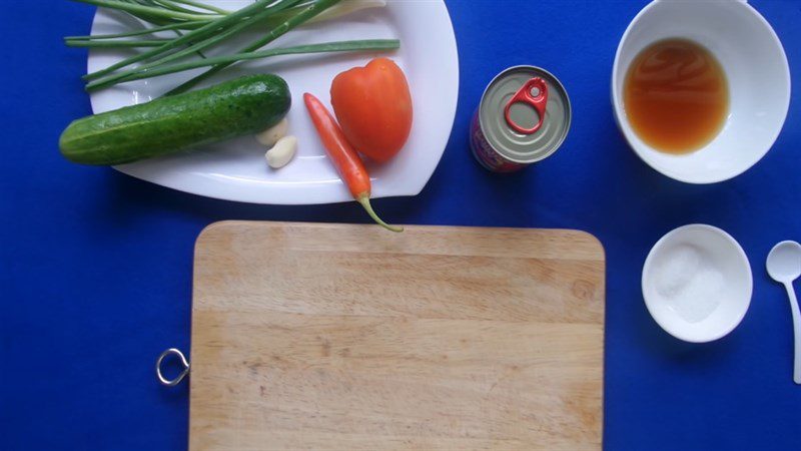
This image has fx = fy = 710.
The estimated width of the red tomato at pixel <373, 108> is 51 mm.
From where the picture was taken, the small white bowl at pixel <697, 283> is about 521 mm away.
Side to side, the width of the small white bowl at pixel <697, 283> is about 79 mm.
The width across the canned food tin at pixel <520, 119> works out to 61 mm.
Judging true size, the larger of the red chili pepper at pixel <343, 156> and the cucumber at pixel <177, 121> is the cucumber.
